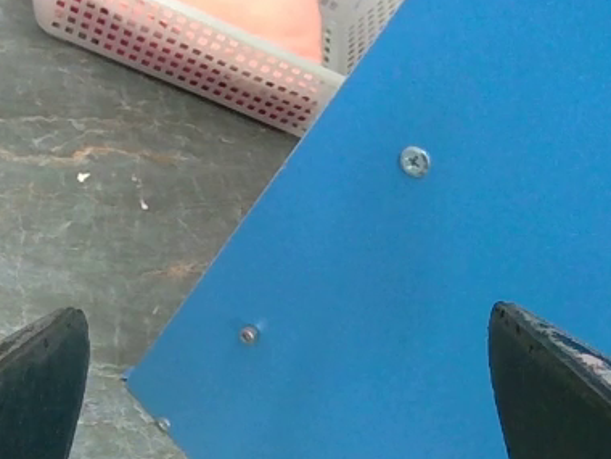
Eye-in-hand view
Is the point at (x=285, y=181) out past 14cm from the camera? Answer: yes
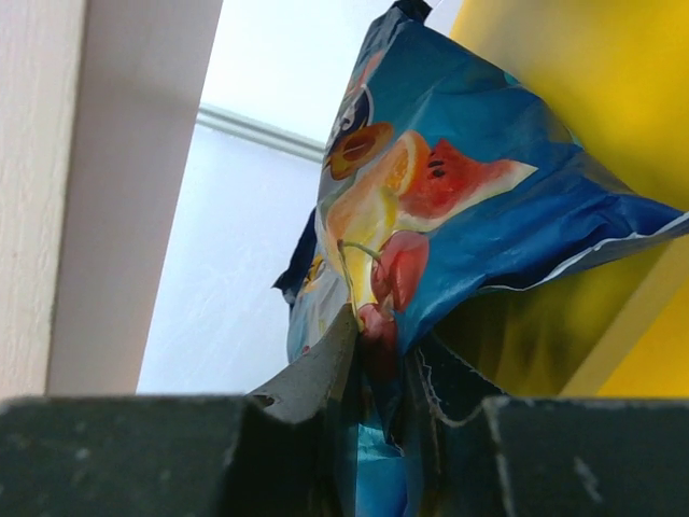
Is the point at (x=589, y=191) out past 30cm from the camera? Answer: no
